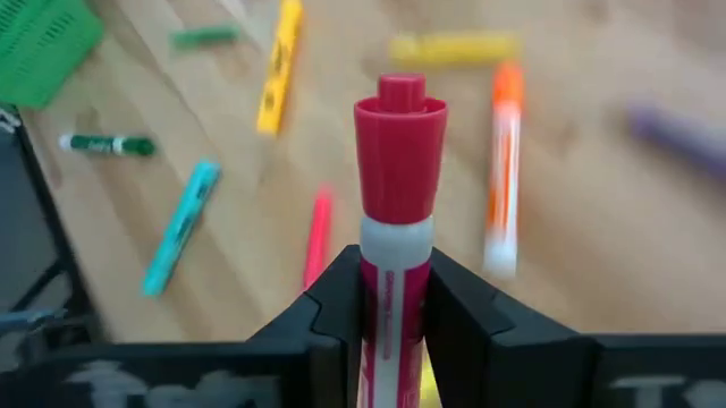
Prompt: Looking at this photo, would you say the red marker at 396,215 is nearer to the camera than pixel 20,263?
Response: yes

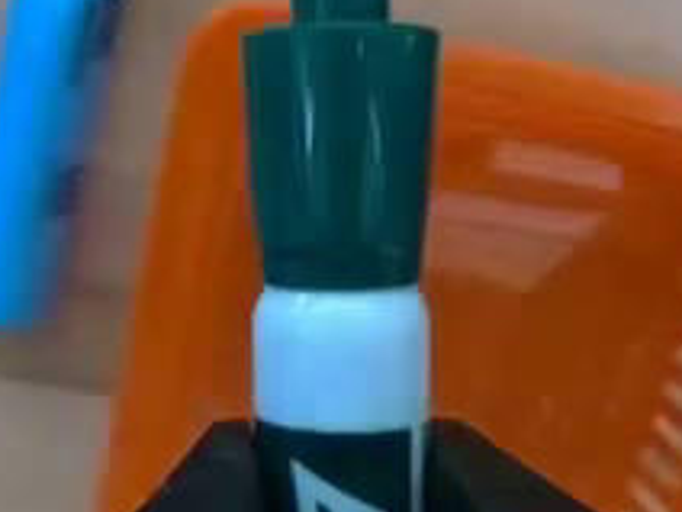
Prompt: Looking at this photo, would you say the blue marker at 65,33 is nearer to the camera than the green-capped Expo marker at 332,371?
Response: no

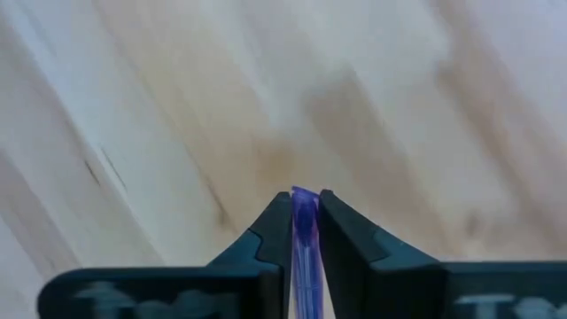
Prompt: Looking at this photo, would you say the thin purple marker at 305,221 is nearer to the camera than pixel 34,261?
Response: yes

